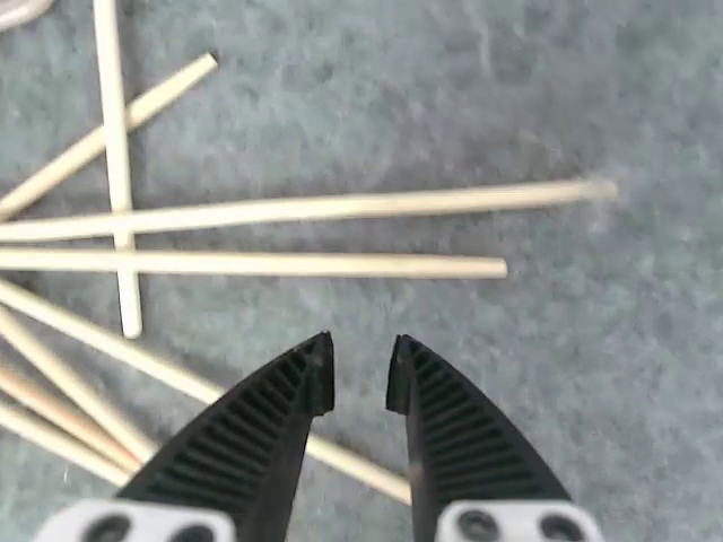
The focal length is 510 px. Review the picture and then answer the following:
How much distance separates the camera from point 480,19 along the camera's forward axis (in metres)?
0.146

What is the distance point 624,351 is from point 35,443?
0.645ft

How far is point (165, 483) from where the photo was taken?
3.20 inches

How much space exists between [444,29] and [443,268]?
69mm

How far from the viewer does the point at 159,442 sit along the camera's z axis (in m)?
0.172

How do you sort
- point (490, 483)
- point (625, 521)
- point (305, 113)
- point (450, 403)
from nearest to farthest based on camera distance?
point (490, 483), point (450, 403), point (305, 113), point (625, 521)

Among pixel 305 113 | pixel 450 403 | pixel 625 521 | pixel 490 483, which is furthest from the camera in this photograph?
pixel 625 521

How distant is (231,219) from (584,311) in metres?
0.112

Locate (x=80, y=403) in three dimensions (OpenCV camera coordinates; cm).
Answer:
(-9.3, 4.2, 16.3)

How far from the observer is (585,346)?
163 millimetres

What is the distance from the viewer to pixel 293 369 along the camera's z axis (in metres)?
0.114

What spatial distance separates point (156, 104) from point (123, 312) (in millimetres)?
64

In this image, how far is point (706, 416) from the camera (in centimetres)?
16.7

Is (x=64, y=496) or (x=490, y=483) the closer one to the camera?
(x=490, y=483)

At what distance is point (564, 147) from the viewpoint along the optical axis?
15.2cm

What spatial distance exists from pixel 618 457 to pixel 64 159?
200 mm

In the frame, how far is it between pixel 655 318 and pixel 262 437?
0.425 ft

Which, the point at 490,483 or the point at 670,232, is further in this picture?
the point at 670,232

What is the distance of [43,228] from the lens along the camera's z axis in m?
0.151

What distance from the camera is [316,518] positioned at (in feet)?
0.574

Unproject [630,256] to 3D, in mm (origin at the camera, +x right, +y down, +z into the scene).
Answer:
(80, -5, 158)

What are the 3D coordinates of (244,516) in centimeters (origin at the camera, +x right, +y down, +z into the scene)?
(-2.0, 3.7, 7.8)
